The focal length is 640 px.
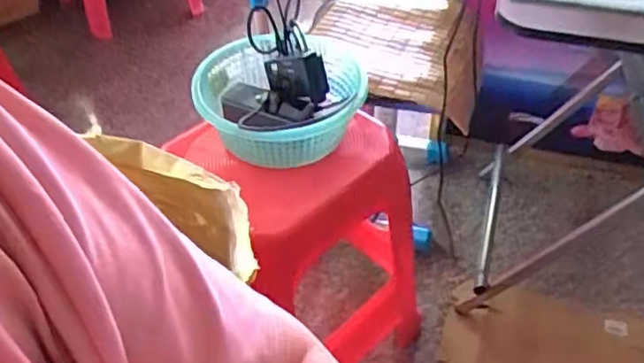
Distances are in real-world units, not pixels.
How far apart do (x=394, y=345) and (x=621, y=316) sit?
451 millimetres

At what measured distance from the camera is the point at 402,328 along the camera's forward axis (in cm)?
120.1

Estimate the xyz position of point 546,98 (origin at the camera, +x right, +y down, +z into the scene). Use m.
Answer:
(0.511, -0.188, 1.455)

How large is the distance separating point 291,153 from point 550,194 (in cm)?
86.1

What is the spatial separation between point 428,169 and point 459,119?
1.403ft

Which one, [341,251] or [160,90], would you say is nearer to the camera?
[341,251]

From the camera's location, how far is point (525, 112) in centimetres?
151.6

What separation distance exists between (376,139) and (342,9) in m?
0.481

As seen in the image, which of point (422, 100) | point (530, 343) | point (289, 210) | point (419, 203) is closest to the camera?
point (289, 210)

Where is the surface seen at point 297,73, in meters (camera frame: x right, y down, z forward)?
(-0.035, -0.156, 0.922)

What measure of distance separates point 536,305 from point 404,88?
1.762 feet

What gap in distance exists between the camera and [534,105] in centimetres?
148.3

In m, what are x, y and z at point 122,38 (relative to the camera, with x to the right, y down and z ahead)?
(-0.715, -0.512, 2.288)

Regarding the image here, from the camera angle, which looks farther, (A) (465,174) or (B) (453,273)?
(A) (465,174)

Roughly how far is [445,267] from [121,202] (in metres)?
1.161

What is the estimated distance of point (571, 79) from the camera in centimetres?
136.6

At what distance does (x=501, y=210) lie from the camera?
1.499m

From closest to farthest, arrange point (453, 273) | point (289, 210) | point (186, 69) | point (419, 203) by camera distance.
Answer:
point (289, 210) → point (453, 273) → point (419, 203) → point (186, 69)

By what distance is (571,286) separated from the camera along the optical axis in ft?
4.449

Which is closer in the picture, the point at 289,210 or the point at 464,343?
the point at 289,210

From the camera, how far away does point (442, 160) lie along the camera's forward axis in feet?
5.202

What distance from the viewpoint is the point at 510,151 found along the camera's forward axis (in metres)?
1.525

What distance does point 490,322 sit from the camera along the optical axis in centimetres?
128.2
